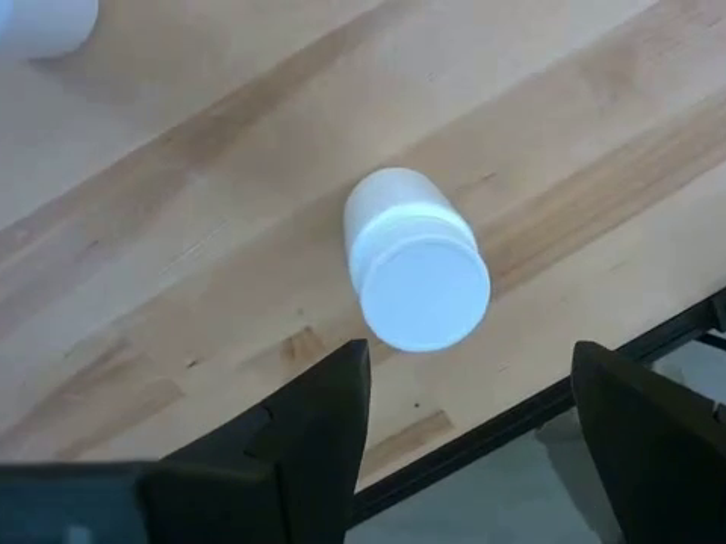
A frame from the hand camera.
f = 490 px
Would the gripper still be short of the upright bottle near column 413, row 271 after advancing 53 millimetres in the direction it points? No
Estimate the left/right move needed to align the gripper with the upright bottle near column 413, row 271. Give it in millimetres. 14 millimetres left
